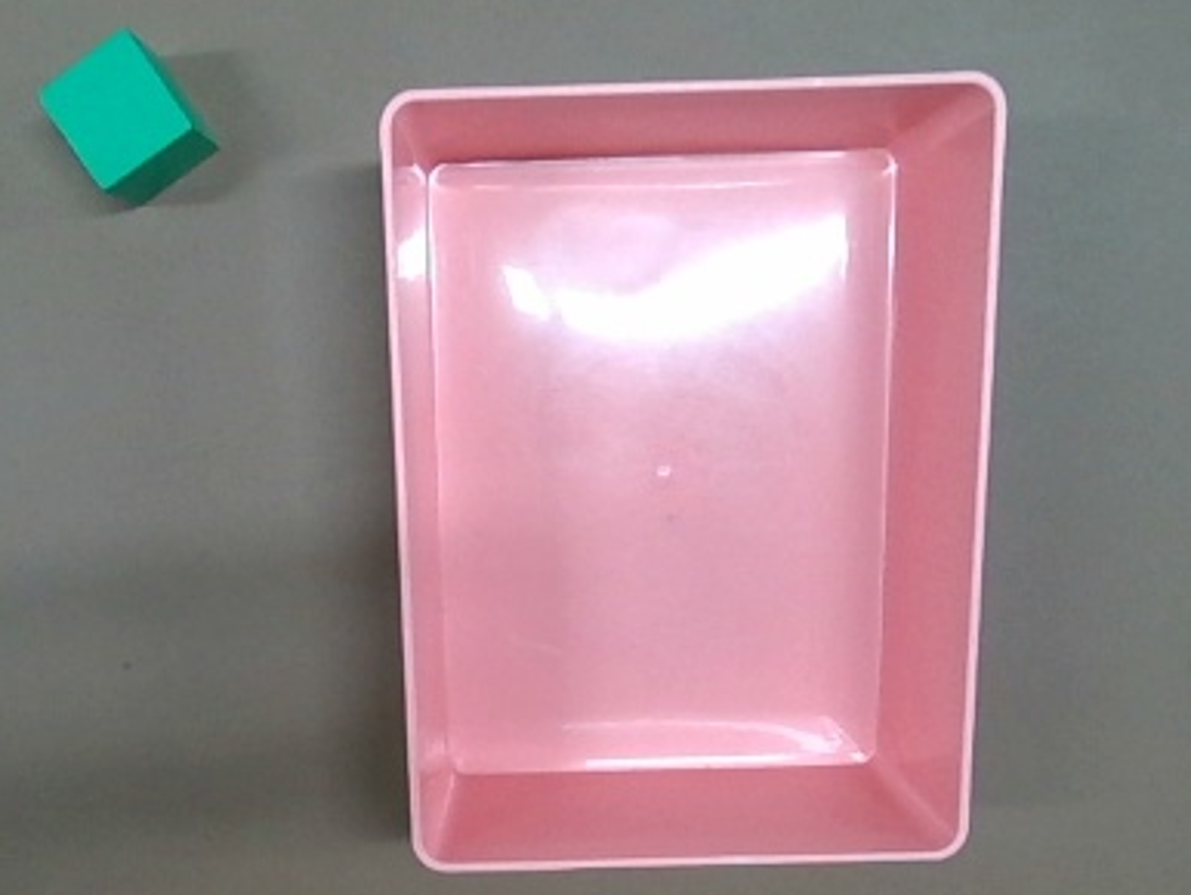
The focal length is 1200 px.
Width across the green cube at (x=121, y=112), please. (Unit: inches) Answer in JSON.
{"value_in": 2.0}
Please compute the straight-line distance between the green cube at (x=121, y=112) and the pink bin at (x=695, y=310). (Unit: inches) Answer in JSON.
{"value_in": 10.6}
